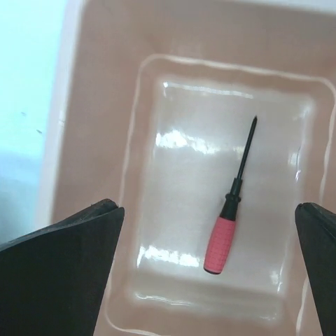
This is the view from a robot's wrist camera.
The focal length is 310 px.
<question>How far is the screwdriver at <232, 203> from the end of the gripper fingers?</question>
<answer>15.9cm</answer>
